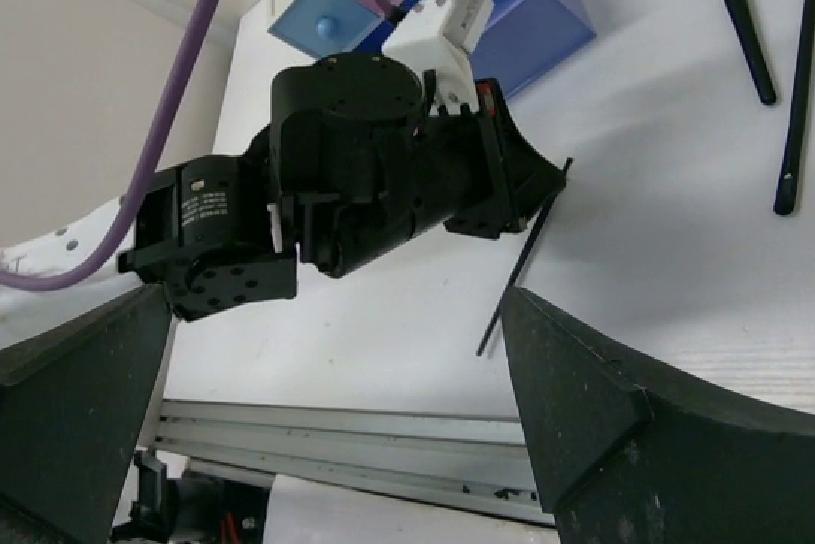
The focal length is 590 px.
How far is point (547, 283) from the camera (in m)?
0.425
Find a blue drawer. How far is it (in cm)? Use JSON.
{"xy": [323, 23], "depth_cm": 54.8}
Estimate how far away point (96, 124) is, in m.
0.958
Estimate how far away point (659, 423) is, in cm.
7.2
